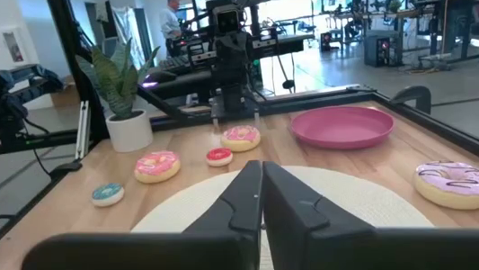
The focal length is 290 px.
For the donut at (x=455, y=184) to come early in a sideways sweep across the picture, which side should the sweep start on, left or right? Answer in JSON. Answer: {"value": "right"}
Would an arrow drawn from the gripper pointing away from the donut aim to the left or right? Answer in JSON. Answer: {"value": "left"}
